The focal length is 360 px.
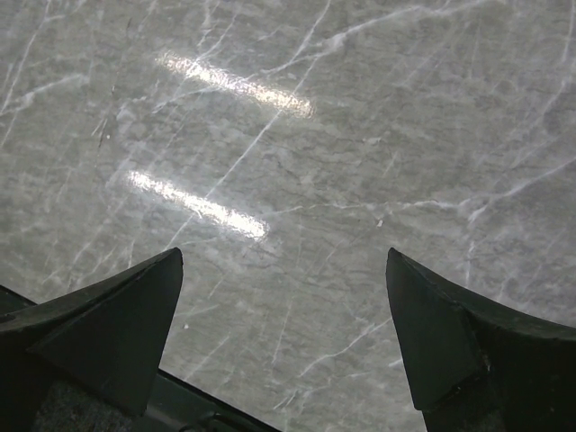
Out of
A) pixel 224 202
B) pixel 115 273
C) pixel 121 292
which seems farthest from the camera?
pixel 115 273

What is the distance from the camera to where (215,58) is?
0.375 meters

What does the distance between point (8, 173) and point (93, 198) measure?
13.2cm

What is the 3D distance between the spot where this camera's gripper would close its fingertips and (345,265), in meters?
0.237

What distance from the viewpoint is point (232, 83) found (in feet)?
1.230

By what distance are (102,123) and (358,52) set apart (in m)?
0.304

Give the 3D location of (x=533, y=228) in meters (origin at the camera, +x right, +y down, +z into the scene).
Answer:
(0.226, 0.013, 0.332)

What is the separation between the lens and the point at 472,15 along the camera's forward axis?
31.8cm

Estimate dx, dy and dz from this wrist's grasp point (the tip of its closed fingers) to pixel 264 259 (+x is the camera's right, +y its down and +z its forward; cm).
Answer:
(-2.9, 3.2, 24.6)

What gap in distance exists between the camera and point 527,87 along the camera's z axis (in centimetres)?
31.6

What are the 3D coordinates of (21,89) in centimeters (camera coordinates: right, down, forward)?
(-34.0, -15.5, 43.4)

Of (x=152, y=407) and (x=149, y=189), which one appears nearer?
(x=149, y=189)

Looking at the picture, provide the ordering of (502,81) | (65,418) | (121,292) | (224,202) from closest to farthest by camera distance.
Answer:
(65,418) < (121,292) < (502,81) < (224,202)

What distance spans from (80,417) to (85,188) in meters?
0.418

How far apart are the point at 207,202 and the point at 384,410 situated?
30.6cm

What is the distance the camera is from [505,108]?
32.3 cm

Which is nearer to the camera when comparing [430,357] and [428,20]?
[430,357]

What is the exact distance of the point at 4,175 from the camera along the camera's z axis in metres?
0.460

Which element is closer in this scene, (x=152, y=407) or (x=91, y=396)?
(x=91, y=396)

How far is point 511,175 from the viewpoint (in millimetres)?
329

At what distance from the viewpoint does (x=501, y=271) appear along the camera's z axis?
0.343 metres

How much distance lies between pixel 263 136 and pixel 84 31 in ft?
0.814

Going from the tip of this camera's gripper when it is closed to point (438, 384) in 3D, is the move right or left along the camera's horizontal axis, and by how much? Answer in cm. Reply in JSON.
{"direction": "right", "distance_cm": 4.4}

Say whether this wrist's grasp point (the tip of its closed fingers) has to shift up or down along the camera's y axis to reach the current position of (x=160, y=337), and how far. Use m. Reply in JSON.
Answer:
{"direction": "down", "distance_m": 0.026}

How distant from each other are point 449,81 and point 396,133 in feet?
0.218

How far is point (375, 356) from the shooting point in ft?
1.259

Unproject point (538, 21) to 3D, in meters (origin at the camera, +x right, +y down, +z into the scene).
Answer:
(0.214, -0.169, 0.307)
